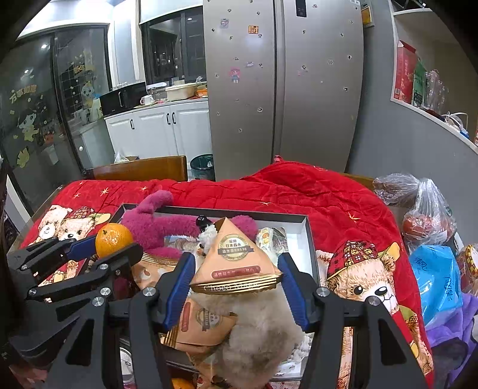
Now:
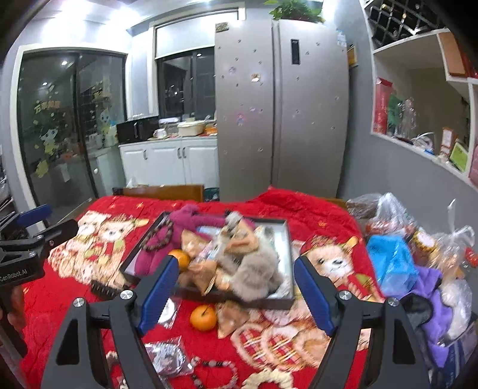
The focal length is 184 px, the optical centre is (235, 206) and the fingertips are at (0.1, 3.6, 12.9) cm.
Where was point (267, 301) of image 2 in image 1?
[276, 379]
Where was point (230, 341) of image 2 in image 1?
out of view
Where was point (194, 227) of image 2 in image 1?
[157, 238]
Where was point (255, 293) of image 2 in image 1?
[257, 382]
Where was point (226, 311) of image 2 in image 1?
out of view
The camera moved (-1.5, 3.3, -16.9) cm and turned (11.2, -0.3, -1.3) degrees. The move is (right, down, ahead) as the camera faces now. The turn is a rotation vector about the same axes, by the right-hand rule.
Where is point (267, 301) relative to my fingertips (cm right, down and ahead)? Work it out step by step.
Same point in image 1: (276, 379)
Lens distortion: too large to triangulate
Depth by eye ≈ 24.1 cm
Right of the camera ≈ 4.7 cm
Down from the camera ≈ 13.8 cm
Offset = (right, down, depth) − fingertips = (4.7, 13.8, 24.1) − (0.1, 3.6, 12.9) = (4.6, 10.2, 11.2) cm
Would the fingertips close on that exact spot? no
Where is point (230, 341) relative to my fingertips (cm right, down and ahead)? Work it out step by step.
Same point in image 1: out of view, so can't triangulate
Depth by eye ≈ 21.0 cm
Right of the camera ≈ -0.8 cm
Down from the camera ≈ 19.1 cm
Offset = (right, down, depth) − fingertips = (-0.8, 19.1, 21.0) − (0.1, 3.6, 12.9) = (-0.9, 15.5, 8.1) cm
Would the fingertips close on that exact spot? no
